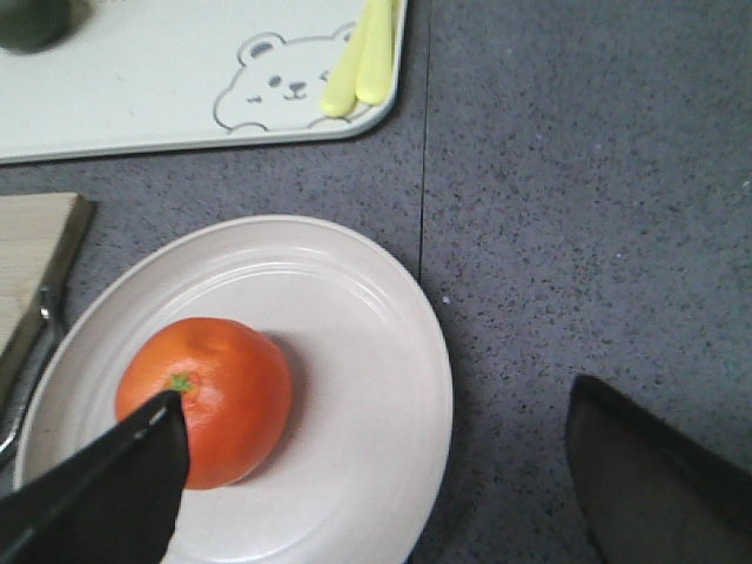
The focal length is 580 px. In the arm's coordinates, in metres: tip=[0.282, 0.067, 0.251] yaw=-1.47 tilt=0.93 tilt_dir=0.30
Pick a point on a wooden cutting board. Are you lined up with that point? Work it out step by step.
Wooden cutting board: at (42, 226)
Spot straight below the gripper: (481, 524)
Gap right in the image: about -0.241 m
Gap up in the image: about 0.174 m
Image right, in the arm's axes = (cos(yaw), sin(yaw)) = (cos(-1.47), sin(-1.47)) = (0.101, -0.995)
Image up, in the arm's axes = (-sin(yaw), cos(yaw)) = (0.995, 0.101)
Move = gap right * image right + gap up * image up = -0.241 * (0.101, -0.995) + 0.174 * (0.995, 0.101) = (0.149, 0.257) m
Goal = tip + move = (0.282, 0.067) + (0.149, 0.257) = (0.431, 0.324) m
Distance to move = sqrt(0.149^2 + 0.257^2) = 0.297 m
Lined up (within 0.02 m)? 0.297 >= 0.02, so no
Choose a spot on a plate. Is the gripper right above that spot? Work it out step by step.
Plate: at (346, 488)
Spot straight below the gripper: (481, 524)
Gap right in the image: about -0.055 m
Gap up in the image: about 0.016 m
Image right, in the arm's axes = (cos(yaw), sin(yaw)) = (cos(-1.47), sin(-1.47)) = (0.101, -0.995)
Image up, in the arm's axes = (-sin(yaw), cos(yaw)) = (0.995, 0.101)
Move = gap right * image right + gap up * image up = -0.055 * (0.101, -0.995) + 0.016 * (0.995, 0.101) = (0.010, 0.056) m
Goal = tip + move = (0.282, 0.067) + (0.010, 0.056) = (0.292, 0.123) m
Distance to move = sqrt(0.010^2 + 0.056^2) = 0.057 m
Lined up (within 0.02 m)? 0.057 >= 0.02, so no
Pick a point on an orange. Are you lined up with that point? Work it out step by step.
Orange: at (228, 370)
Spot straight below the gripper: (481, 524)
Gap right in the image: about -0.085 m
Gap up in the image: about 0.052 m
Image right, in the arm's axes = (cos(yaw), sin(yaw)) = (cos(-1.47), sin(-1.47)) = (0.101, -0.995)
Image up, in the arm's axes = (-sin(yaw), cos(yaw)) = (0.995, 0.101)
Move = gap right * image right + gap up * image up = -0.085 * (0.101, -0.995) + 0.052 * (0.995, 0.101) = (0.043, 0.090) m
Goal = tip + move = (0.282, 0.067) + (0.043, 0.090) = (0.325, 0.157) m
Distance to move = sqrt(0.043^2 + 0.090^2) = 0.100 m
Lined up (within 0.02 m)? 0.100 >= 0.02, so no
